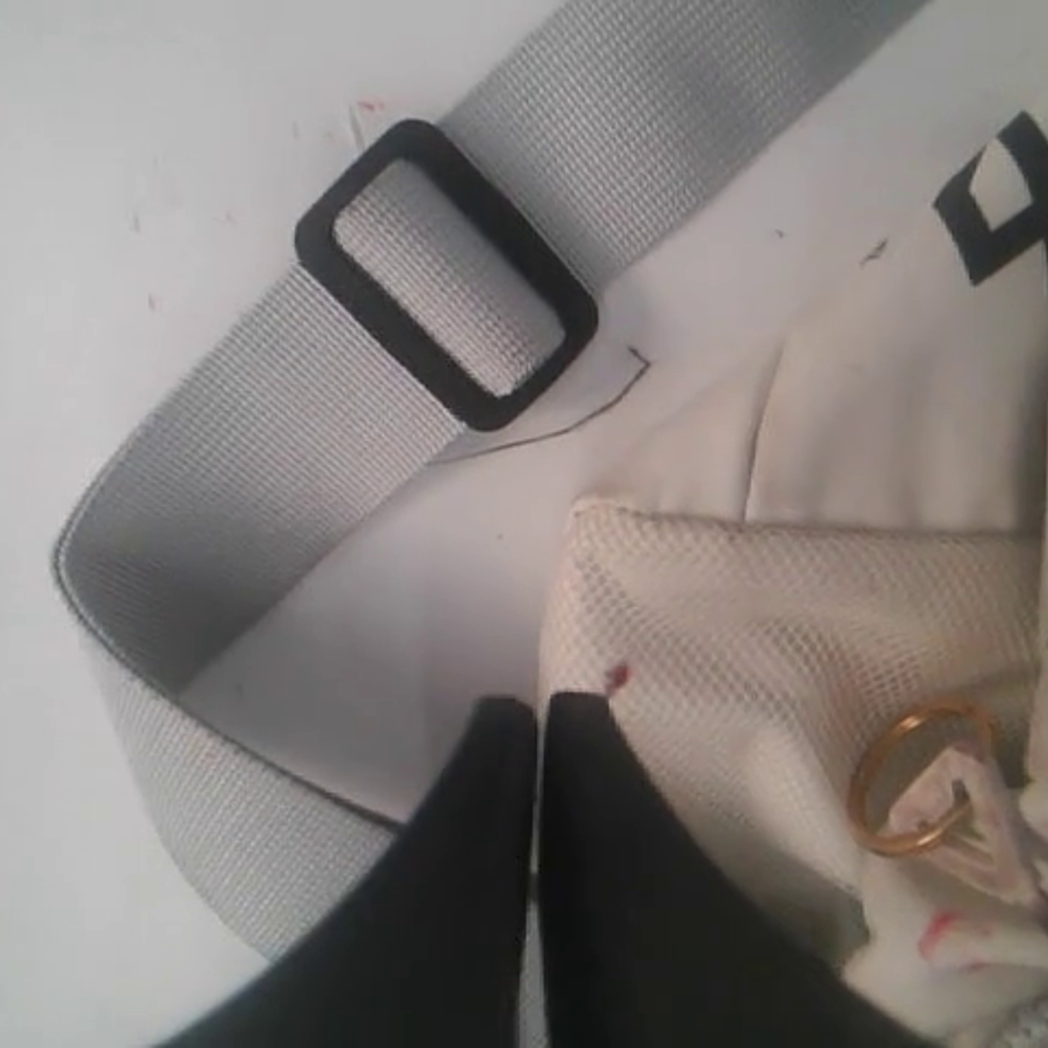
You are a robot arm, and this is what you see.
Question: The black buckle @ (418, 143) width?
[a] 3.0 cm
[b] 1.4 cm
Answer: [a] 3.0 cm

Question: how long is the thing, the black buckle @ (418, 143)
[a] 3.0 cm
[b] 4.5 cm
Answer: [b] 4.5 cm

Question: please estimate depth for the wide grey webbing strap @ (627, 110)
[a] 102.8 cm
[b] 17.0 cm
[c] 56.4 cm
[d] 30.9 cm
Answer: [b] 17.0 cm

